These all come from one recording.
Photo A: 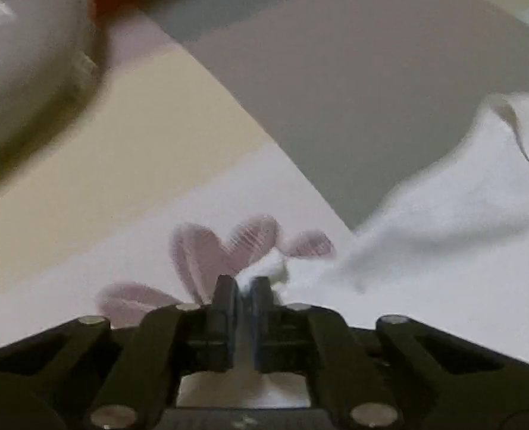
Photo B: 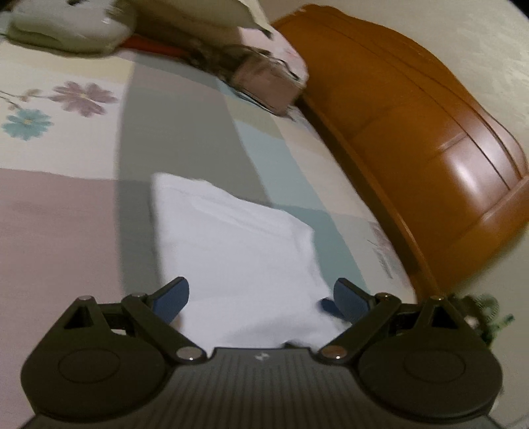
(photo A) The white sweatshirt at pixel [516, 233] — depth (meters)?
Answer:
0.167 m or so.
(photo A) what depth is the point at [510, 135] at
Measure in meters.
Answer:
Roughly 0.198 m.
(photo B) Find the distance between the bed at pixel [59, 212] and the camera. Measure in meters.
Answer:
0.173 m, roughly.
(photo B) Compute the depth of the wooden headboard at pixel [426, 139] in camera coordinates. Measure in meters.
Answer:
About 0.674 m.
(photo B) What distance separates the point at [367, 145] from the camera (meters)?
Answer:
0.809 m or so.
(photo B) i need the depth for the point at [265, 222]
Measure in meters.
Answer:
Close to 0.307 m.
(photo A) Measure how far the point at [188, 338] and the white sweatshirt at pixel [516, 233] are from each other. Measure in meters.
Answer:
It's about 0.143 m.
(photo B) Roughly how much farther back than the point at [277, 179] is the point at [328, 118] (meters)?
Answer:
Approximately 0.455 m.
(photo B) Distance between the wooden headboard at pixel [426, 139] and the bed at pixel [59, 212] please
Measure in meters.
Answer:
Just about 0.945 m.
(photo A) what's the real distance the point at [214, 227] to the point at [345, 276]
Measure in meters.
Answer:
Roughly 0.060 m.
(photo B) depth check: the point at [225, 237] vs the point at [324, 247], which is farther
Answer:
It would be the point at [324, 247].
